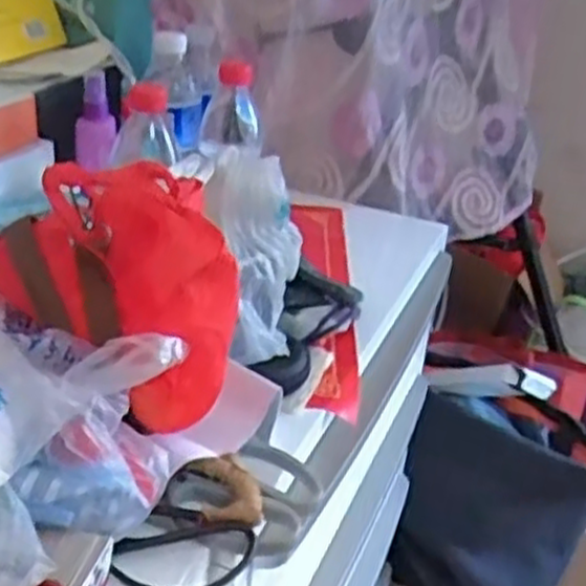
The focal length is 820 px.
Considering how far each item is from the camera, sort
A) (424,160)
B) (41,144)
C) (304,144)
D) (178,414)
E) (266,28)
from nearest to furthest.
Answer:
(178,414), (41,144), (266,28), (304,144), (424,160)

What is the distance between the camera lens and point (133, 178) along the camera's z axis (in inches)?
17.43

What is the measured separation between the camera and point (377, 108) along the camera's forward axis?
0.982 meters

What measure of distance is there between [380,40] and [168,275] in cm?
56.6

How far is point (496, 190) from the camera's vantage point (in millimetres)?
1246

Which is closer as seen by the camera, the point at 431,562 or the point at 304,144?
the point at 304,144

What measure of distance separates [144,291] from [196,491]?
0.475 feet

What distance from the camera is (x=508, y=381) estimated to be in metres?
1.238

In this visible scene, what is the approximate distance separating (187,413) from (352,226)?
573 mm

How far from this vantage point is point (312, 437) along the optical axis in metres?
0.652

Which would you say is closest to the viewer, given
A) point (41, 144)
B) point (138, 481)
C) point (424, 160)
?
point (138, 481)

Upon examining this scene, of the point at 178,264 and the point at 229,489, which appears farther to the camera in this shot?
the point at 229,489

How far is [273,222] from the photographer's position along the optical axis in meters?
0.613

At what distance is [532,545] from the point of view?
1.184 m

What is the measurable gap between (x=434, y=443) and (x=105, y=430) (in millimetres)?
834

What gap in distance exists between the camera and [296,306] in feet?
2.289

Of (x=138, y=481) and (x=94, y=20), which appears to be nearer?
(x=138, y=481)

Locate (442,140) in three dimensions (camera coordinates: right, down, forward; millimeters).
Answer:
(221, -225, 1218)

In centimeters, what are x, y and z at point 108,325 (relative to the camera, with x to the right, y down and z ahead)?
(-11.0, 1.9, 48.9)

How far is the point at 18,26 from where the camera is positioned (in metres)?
0.772

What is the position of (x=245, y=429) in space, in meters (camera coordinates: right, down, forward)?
(-0.034, 0.098, 0.596)

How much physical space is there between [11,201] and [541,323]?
49.10 inches

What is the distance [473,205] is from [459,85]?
175 mm
